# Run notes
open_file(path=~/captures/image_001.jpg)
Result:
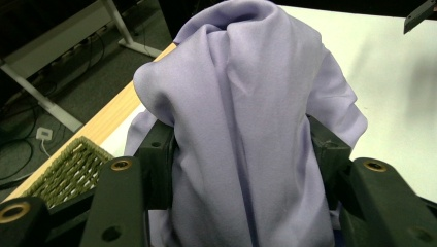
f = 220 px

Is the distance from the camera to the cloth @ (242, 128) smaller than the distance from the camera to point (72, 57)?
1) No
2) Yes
2)
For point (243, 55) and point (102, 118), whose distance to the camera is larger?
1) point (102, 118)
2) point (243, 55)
1)
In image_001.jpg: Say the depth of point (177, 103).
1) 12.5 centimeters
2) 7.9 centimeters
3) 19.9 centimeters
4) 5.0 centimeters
2)
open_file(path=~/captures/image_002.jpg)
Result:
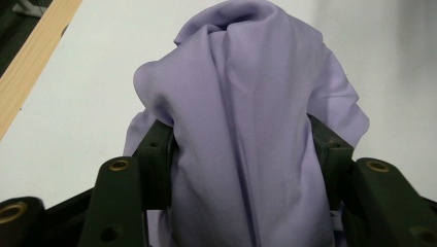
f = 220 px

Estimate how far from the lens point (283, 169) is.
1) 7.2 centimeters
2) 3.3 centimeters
1)
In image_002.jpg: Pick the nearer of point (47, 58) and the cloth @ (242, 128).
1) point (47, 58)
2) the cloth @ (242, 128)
2)
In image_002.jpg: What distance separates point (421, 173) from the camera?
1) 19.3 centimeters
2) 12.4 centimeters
1)
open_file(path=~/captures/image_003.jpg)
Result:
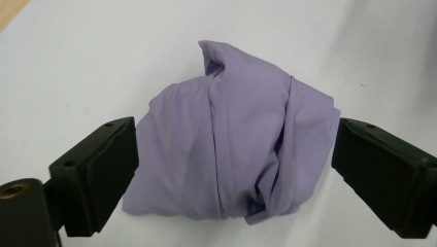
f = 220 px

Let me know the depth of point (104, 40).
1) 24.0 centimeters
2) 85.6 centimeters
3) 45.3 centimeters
1)
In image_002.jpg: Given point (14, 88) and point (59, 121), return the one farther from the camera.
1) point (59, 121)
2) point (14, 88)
2)
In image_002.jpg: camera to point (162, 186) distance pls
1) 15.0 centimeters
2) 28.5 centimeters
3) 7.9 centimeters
3)
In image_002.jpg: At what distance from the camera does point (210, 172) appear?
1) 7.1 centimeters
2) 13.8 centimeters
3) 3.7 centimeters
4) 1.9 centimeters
1)
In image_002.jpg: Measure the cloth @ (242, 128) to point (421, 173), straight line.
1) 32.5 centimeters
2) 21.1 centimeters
2)
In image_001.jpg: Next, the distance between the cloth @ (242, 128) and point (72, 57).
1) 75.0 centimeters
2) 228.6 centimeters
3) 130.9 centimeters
2)
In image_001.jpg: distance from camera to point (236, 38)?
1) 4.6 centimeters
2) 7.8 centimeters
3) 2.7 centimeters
2)
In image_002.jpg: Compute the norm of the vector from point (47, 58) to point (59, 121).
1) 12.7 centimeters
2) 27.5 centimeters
1)
